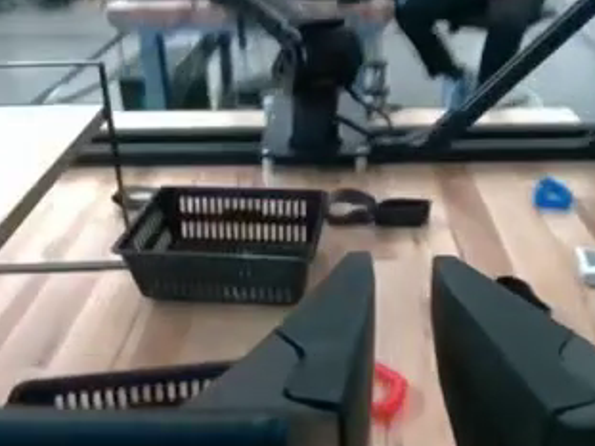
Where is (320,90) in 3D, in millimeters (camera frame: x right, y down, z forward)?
(27, -149, 691)

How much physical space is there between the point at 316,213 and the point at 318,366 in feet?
1.600

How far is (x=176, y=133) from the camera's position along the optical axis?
0.792m

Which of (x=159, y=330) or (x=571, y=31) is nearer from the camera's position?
(x=159, y=330)

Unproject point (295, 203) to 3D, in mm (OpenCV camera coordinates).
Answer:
(0, -18, 557)

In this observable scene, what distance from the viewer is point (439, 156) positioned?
72.1 cm

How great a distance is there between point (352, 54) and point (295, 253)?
242 mm

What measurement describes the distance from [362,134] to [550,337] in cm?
67.5

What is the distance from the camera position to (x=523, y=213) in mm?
609

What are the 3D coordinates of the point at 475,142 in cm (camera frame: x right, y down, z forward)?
(21.6, -9.7, 73.0)

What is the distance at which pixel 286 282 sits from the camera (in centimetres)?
48.0

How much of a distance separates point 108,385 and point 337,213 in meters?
0.311

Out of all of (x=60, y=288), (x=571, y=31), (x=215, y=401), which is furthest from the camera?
(x=571, y=31)

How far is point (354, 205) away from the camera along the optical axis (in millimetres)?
623

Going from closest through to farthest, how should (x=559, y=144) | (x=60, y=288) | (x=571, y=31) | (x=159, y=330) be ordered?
(x=159, y=330), (x=60, y=288), (x=571, y=31), (x=559, y=144)

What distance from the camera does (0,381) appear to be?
44.4 centimetres

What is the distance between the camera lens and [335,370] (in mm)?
67

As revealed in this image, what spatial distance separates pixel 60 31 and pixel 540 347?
14.514 feet

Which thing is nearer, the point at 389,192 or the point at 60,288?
the point at 60,288

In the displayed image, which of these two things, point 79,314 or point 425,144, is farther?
point 425,144

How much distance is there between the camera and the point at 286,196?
557 millimetres

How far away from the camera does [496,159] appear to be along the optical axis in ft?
2.358

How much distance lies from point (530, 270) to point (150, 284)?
12.44 inches
